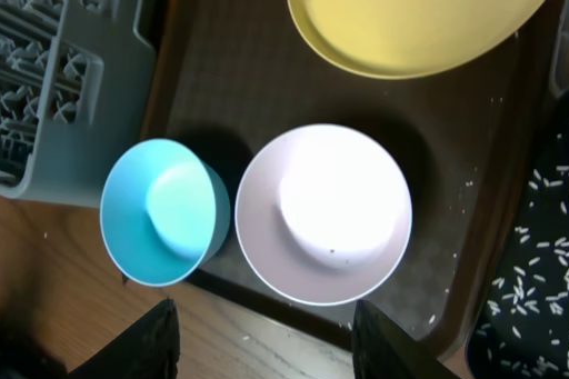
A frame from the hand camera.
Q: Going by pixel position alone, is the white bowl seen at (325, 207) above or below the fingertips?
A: above
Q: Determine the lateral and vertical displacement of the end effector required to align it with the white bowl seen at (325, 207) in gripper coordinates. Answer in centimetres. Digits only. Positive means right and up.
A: (+4.8, -5.1)
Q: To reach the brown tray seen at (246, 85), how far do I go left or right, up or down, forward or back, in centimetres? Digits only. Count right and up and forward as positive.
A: (-1.5, +3.0, +26.0)
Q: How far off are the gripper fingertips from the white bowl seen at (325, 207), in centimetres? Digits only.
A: 19.4
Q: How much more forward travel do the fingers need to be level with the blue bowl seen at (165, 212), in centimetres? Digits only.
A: 23.6
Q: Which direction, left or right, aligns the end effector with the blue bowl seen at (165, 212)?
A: left
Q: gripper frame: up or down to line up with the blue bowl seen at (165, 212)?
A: down
